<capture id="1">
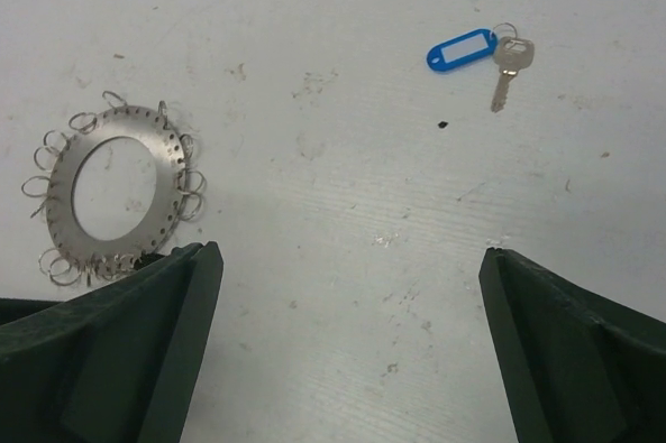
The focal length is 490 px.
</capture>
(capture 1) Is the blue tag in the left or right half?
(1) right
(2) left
1
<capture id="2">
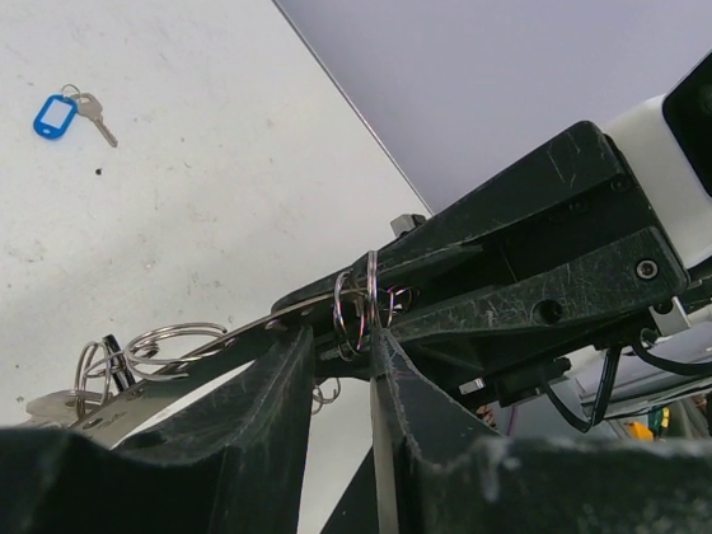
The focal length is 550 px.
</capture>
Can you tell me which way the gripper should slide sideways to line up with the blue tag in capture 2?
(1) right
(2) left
2
